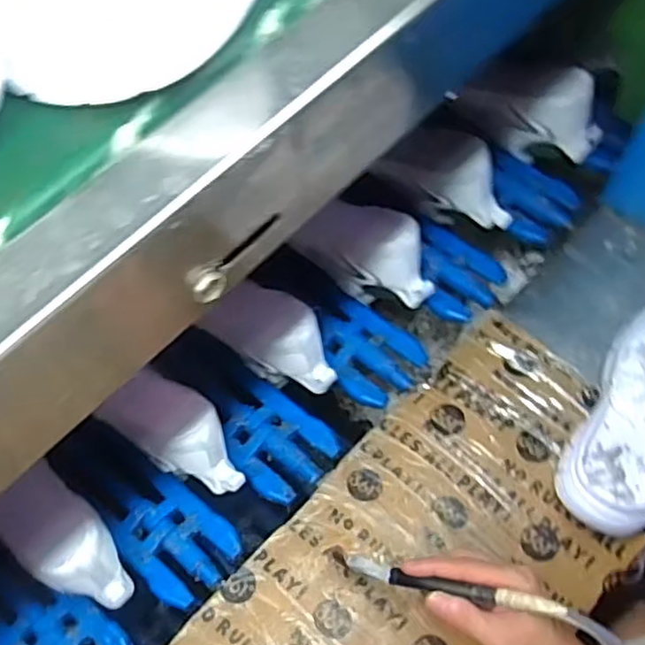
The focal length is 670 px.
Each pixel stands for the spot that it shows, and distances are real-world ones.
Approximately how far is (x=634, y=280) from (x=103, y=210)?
2.072 ft

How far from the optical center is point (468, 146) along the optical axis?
74.8cm

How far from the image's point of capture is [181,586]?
593 millimetres

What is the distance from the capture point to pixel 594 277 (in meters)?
0.765

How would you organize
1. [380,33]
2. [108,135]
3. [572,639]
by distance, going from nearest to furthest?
1. [108,135]
2. [380,33]
3. [572,639]

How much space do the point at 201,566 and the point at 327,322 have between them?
0.969ft

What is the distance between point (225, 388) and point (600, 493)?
373 mm

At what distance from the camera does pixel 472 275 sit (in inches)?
31.39

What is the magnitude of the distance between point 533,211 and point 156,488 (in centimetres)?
55.5

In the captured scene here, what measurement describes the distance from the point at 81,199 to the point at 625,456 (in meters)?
0.528

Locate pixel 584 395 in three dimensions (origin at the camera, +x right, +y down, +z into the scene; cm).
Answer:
(25.5, 7.8, 66.8)

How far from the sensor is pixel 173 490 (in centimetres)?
64.7

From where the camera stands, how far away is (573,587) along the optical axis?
1.869 feet

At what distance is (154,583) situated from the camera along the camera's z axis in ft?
1.953

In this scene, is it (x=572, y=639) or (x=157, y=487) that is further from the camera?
(x=157, y=487)

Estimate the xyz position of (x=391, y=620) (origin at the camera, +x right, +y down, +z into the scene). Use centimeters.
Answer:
(6.0, 25.8, 54.2)

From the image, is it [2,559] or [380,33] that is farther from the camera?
[2,559]

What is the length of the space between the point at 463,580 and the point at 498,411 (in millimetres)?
206

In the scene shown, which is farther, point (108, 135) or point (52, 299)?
point (108, 135)

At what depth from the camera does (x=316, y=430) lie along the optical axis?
2.262ft

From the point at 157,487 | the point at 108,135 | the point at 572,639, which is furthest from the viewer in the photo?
the point at 157,487

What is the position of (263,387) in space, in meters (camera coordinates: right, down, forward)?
(-0.065, 0.074, 0.712)

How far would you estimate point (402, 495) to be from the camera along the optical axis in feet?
2.001
